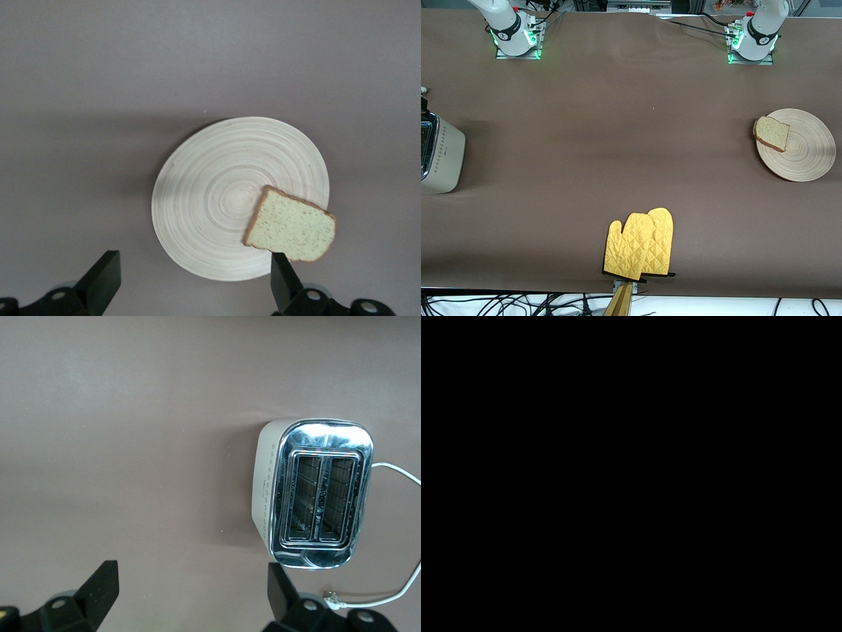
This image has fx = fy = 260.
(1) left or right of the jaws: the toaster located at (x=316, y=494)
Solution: Right.
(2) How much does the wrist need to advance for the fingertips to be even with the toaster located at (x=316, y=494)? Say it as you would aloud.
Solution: Twenty-four centimetres.
